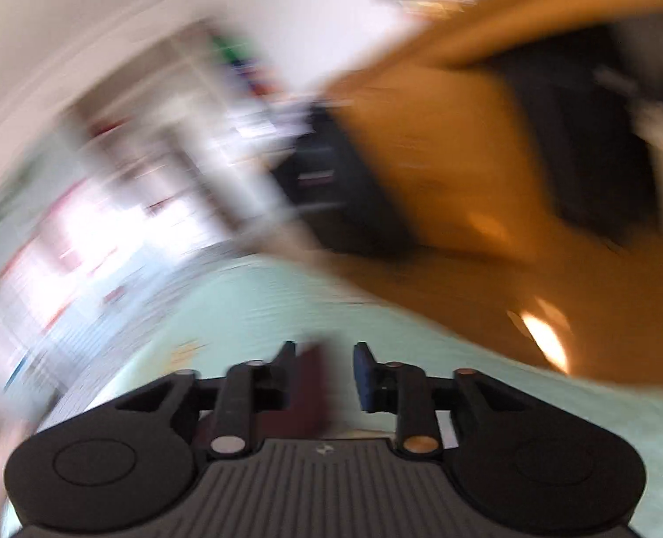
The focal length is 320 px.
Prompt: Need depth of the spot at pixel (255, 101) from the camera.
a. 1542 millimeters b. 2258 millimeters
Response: b

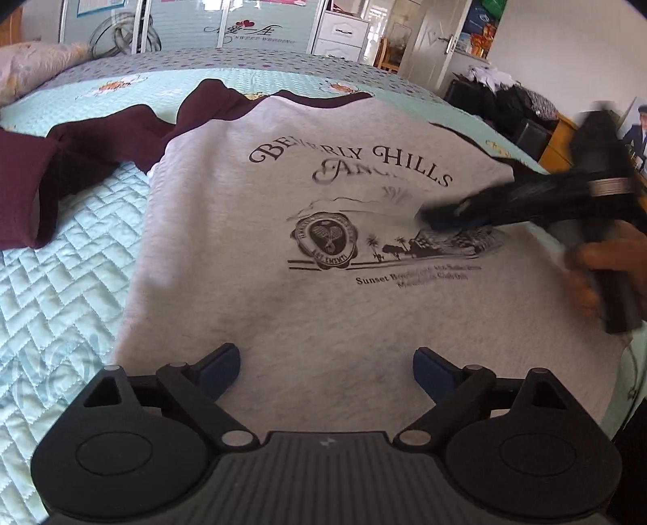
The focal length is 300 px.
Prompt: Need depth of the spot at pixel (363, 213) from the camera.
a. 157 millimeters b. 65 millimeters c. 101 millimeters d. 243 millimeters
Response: d

